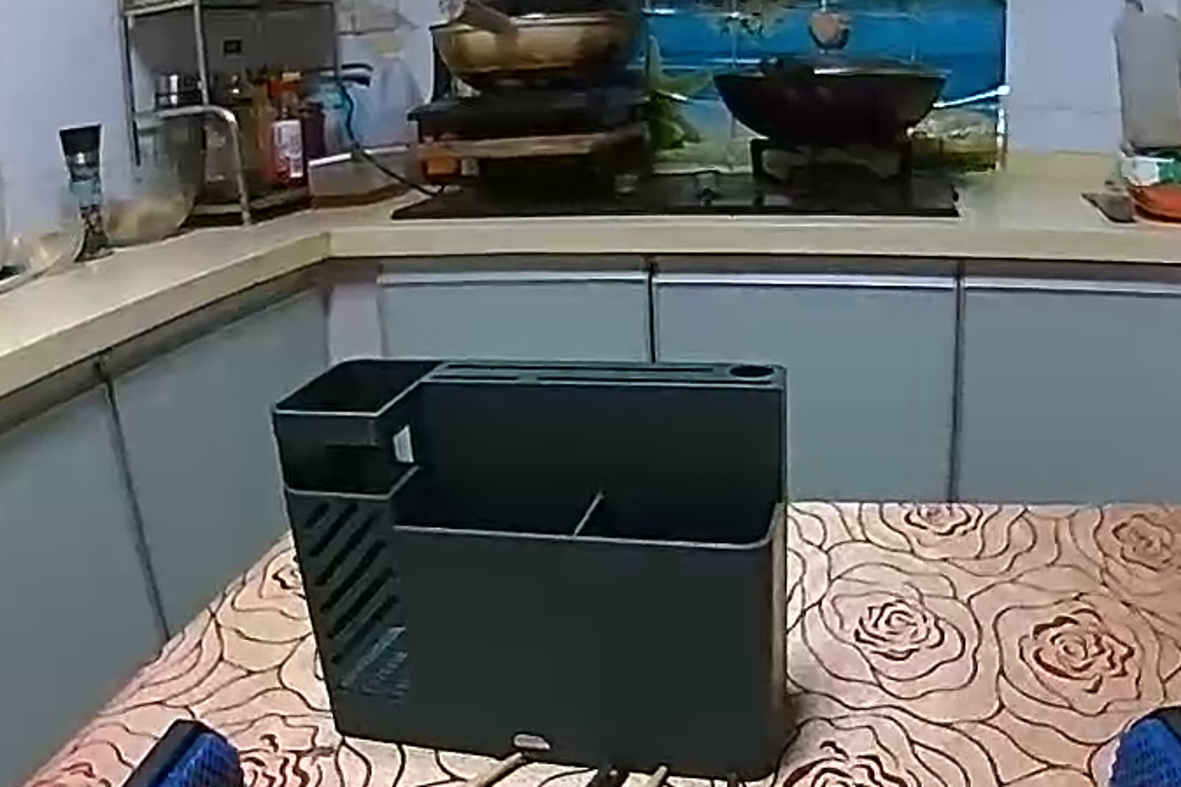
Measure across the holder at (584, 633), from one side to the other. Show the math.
Physical size ≈ 16.8 cm
Opposite edges: (533, 361), (533, 744)
Size in the image = 744 − 361 = 383 px
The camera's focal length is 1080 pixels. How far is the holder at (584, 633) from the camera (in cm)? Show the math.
Depth = focal length × physical size ÷ size in the image = 1080 × 16.8 ÷ 383 = 47.4 cm
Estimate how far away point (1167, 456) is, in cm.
122.5
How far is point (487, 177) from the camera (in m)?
1.530
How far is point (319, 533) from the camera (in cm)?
44.8
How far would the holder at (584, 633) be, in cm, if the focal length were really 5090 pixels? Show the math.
Depth = focal length × physical size ÷ size in the image = 5090 × 16.8 ÷ 383 = 223.3 cm
